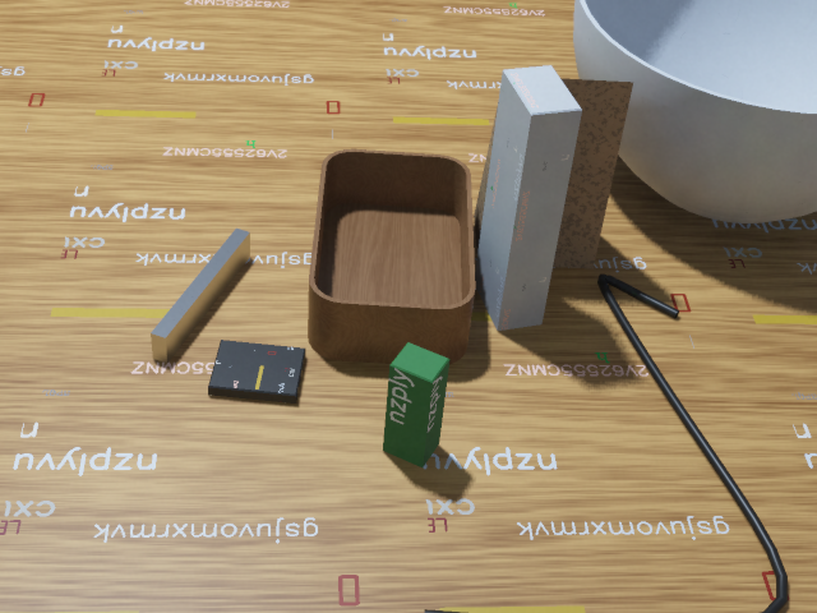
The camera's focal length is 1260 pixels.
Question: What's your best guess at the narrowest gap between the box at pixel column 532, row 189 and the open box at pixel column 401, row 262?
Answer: 0.005 meters

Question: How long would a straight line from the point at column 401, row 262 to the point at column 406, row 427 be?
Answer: 0.170 meters

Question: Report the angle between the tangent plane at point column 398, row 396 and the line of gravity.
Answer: 0 degrees

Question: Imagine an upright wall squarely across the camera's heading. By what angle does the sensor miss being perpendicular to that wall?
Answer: 49 degrees

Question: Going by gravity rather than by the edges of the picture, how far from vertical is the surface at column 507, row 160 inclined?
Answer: 0 degrees

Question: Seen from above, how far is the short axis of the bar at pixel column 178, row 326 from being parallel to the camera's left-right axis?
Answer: 17 degrees

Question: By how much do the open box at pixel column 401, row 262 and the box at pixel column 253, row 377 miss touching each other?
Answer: 0.007 meters

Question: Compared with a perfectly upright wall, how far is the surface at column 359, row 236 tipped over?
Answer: 90 degrees

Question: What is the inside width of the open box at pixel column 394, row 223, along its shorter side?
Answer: 0.092 meters

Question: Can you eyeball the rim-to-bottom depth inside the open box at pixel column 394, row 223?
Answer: 0.043 meters

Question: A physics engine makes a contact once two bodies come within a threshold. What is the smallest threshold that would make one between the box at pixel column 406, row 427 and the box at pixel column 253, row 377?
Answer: 0.060 meters

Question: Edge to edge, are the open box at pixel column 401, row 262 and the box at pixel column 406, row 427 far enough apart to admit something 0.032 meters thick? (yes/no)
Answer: yes

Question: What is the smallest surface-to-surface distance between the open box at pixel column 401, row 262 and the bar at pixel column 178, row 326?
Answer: 0.043 meters

